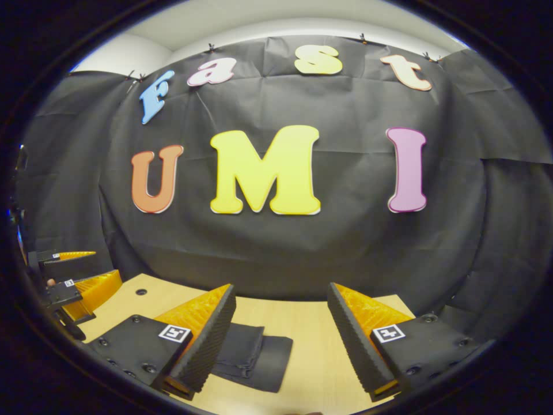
In this picture, how far from the camera is the spot at pixel <172, 161>?
633 millimetres from the camera.
Please estimate how far the spot at pixel <155, 151> lies from the spot at pixel <292, 191>.
Best guess: 619 millimetres.
Which sits further from the lens, the spot at pixel <292, 191> or the spot at pixel <155, 151>?
The spot at pixel <155, 151> is the more distant one.
How much more depth does the spot at pixel <133, 215> have than the spot at pixel <143, 291>?
The spot at pixel <133, 215> sits 137 millimetres further back.
Range to the spot at pixel <398, 157>?
468 millimetres from the camera.
